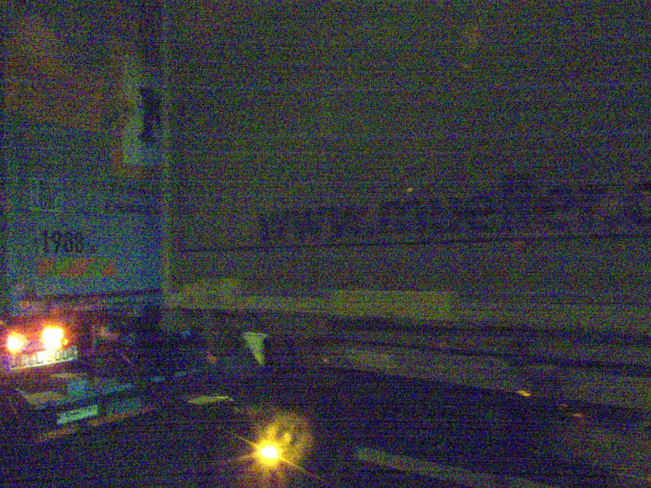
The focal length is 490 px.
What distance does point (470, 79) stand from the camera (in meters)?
1.47

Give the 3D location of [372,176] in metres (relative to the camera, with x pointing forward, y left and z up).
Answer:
(1.64, -0.16, 0.22)

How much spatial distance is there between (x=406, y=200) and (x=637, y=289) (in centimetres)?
71

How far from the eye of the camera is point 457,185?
4.85 ft

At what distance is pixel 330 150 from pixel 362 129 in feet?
0.53

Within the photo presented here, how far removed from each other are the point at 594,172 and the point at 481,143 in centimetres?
33

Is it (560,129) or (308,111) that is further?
(308,111)

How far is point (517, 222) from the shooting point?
4.68 feet

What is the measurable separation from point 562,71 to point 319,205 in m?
0.92

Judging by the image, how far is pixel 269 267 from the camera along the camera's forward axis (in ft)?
6.71

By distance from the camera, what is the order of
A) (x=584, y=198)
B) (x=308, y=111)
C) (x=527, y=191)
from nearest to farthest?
(x=584, y=198), (x=527, y=191), (x=308, y=111)

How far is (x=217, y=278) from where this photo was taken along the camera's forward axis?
2212 millimetres

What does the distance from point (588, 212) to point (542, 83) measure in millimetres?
367

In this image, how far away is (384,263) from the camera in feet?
5.40

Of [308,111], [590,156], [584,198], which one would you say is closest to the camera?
[590,156]

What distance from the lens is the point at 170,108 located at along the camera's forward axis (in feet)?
7.80

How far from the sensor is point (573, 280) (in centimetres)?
128

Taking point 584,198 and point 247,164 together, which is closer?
point 584,198

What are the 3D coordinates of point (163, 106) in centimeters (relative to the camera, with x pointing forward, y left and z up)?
(237, 75, 61)

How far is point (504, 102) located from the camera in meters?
1.42

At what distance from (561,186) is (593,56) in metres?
0.33

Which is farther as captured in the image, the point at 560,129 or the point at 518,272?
the point at 518,272

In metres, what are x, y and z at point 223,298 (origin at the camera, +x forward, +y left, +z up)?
(2.19, 0.44, -0.23)
